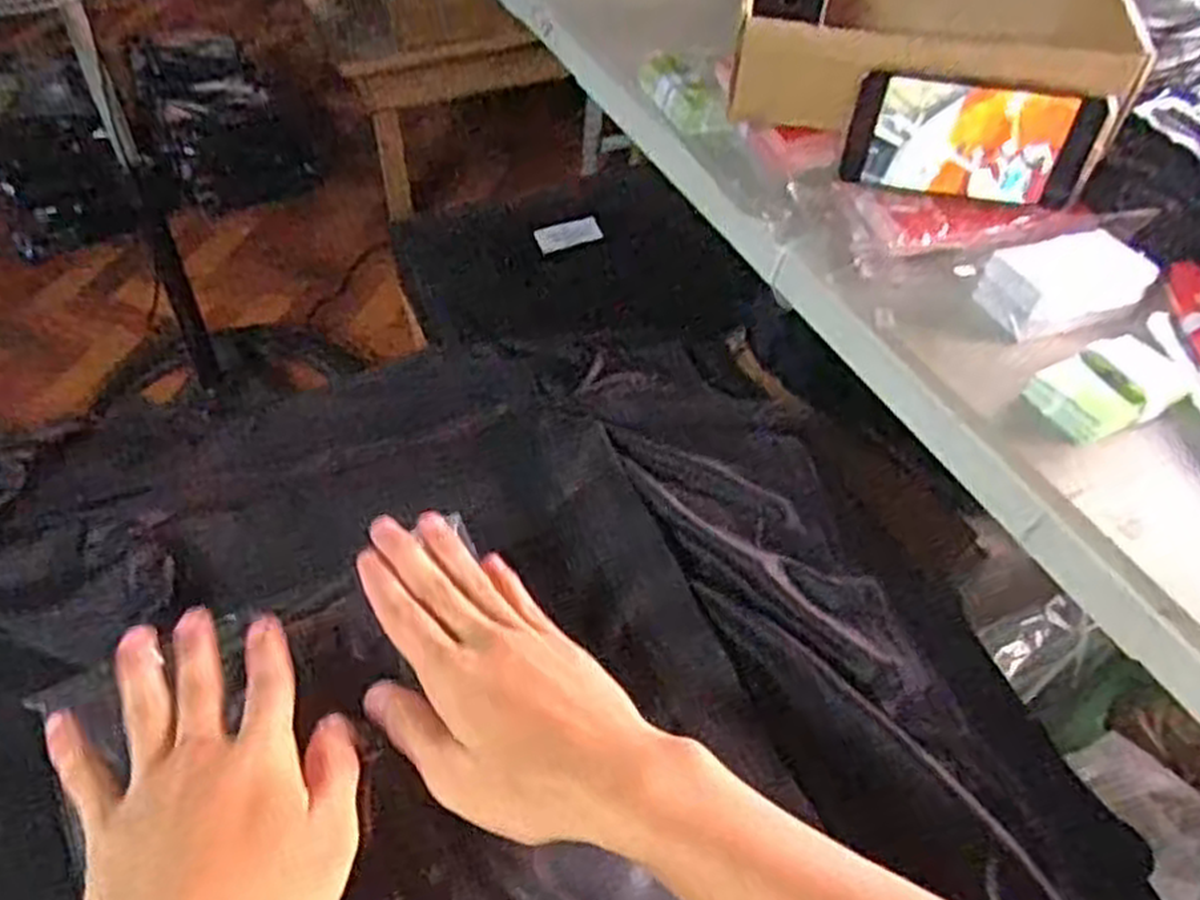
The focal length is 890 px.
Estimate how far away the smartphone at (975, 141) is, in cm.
62.1
